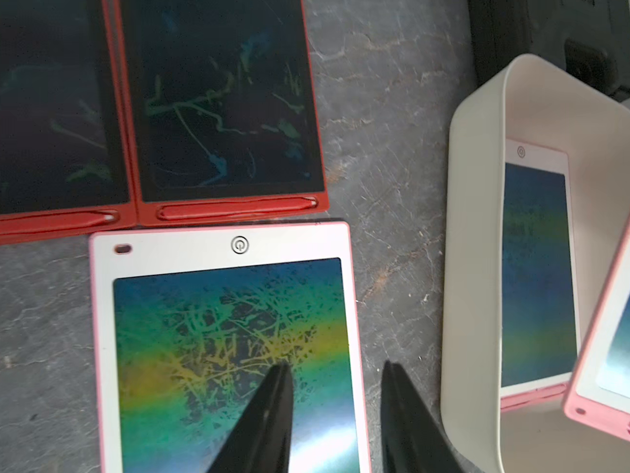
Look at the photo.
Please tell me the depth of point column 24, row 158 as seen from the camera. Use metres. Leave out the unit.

0.220

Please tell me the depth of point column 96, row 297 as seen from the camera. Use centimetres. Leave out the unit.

21.9

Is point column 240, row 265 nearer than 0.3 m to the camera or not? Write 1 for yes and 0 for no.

1

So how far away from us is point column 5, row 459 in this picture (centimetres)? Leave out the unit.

18.8

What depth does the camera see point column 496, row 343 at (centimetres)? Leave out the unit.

25.6

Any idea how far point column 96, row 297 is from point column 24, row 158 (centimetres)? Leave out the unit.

9.6

